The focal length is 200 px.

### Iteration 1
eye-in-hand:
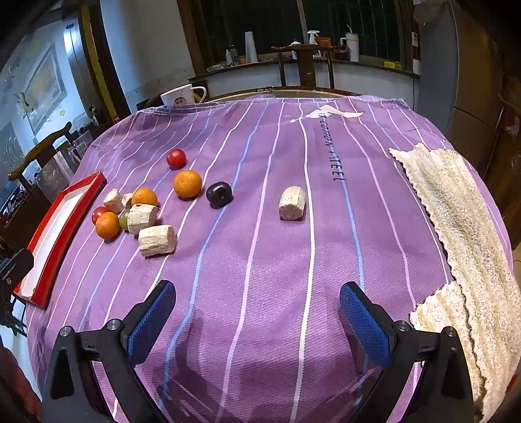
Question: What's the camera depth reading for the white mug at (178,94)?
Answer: 45.7 centimetres

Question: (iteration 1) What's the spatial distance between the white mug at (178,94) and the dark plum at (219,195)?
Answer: 46.5 centimetres

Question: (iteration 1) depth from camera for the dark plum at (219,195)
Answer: 20.7 centimetres


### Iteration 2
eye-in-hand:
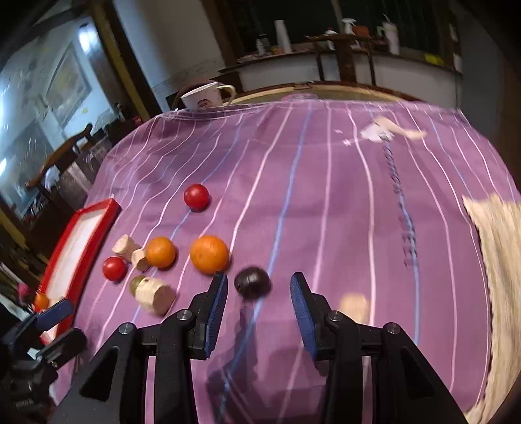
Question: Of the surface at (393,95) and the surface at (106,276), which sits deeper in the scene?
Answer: The surface at (393,95)


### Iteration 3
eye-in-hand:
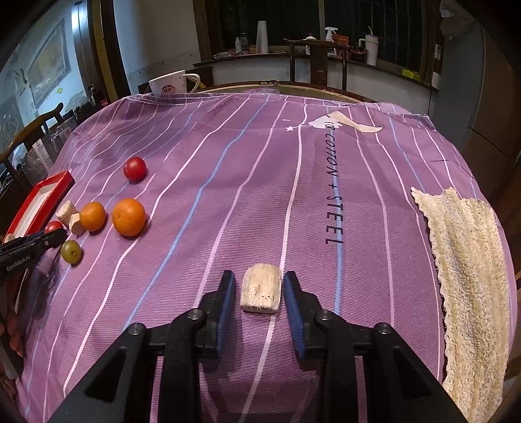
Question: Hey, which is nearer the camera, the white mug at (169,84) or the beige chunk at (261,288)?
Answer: The beige chunk

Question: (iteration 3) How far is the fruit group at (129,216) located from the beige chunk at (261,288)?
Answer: 12.7 centimetres

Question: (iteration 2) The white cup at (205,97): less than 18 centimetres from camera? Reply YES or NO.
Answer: NO

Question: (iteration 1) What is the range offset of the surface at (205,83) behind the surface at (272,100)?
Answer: 87.1 centimetres

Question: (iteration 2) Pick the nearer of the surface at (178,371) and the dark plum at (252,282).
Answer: The surface at (178,371)

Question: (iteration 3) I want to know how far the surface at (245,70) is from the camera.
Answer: 119.3 centimetres

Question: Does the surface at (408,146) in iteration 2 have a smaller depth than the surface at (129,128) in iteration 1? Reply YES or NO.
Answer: YES

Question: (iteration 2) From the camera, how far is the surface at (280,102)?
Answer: 41.0 centimetres

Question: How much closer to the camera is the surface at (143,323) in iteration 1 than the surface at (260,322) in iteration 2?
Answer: 7.3 centimetres

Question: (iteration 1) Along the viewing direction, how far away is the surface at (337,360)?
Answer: 10.1 centimetres

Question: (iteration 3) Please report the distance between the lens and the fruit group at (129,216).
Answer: 14.8 centimetres

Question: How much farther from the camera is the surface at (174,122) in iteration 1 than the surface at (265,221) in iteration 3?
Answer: 33.9 centimetres

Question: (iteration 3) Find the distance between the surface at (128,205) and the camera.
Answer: 15.1 centimetres

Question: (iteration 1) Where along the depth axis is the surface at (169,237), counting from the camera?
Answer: 17.7 centimetres

